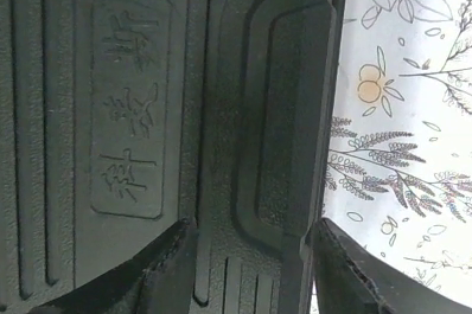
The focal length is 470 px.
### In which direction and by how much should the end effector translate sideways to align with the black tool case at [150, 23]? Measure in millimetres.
It comes to 36 mm to the left.

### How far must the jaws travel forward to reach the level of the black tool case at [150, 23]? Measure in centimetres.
About 5.9 cm along the axis.

